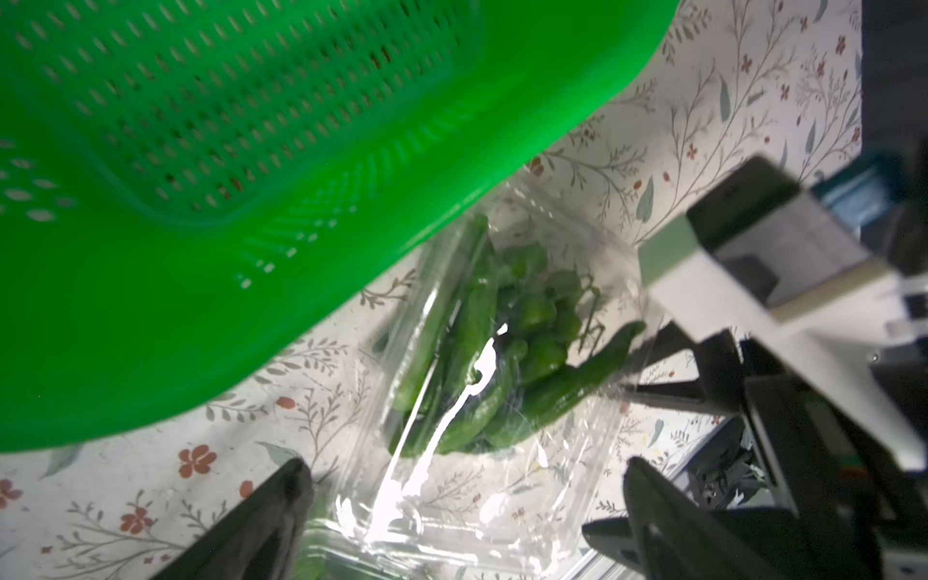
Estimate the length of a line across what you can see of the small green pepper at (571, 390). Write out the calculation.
Actual size ~ 2.0 cm
Edge pixels: (558, 371), (579, 401)
Size in the image = sqrt((579 - 558)**2 + (401 - 371)**2) = 37 px
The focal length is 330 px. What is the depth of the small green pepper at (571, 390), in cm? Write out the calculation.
Distance from the camera = focal length * actual size / size in the image = 330 * 2.0 / 37 = 17.8 cm
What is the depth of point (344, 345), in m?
0.18
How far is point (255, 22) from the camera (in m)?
0.14
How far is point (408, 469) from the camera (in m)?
0.21
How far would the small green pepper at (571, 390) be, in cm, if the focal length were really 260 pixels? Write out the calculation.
Distance from the camera = focal length * actual size / size in the image = 260 * 2.0 / 37 = 14.1 cm
